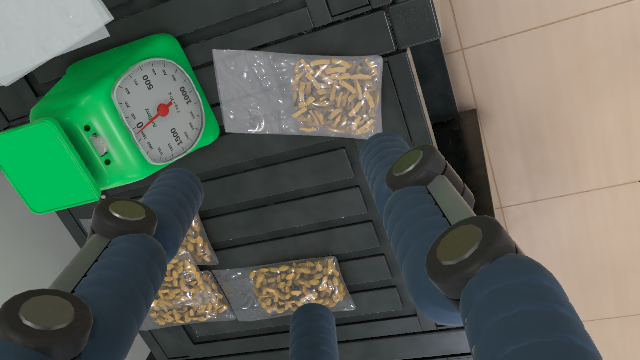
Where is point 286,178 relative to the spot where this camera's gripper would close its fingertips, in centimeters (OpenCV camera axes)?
(-2.7, -2.1, 41.0)

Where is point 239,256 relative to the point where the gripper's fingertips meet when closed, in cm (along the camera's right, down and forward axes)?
(-8.8, 7.2, 48.0)

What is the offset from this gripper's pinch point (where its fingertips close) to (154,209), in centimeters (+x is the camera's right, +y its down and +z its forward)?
(-3.4, -1.2, -2.7)

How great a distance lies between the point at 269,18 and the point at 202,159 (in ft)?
0.574

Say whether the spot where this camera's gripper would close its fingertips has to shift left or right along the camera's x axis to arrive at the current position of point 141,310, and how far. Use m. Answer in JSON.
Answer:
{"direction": "left", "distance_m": 0.028}

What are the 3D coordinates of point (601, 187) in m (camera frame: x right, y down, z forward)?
(0.622, 0.017, 1.190)

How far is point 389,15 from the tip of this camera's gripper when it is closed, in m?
0.353

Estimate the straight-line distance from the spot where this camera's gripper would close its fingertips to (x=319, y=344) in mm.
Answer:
33

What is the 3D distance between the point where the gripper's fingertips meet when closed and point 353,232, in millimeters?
436

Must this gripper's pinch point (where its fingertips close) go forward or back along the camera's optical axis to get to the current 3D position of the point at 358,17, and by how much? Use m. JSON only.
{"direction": "forward", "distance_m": 0.310}

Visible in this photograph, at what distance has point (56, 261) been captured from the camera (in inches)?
32.17

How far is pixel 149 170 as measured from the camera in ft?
1.630

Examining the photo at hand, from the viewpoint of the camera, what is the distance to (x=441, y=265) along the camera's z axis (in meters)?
0.088

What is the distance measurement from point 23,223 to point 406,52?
610 millimetres

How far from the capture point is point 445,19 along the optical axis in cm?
106.3

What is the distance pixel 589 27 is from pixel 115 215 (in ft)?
3.606

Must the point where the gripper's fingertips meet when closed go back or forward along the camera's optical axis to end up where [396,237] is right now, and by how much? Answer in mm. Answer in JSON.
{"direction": "back", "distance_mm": 55}

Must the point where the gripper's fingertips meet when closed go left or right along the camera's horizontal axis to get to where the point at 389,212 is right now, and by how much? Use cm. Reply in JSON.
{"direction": "right", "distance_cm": 2.4}

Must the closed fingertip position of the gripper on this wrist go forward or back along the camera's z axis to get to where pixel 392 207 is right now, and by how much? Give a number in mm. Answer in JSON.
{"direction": "back", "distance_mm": 45}

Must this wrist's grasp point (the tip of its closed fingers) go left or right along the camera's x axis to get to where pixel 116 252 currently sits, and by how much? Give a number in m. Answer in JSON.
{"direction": "left", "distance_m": 0.035}
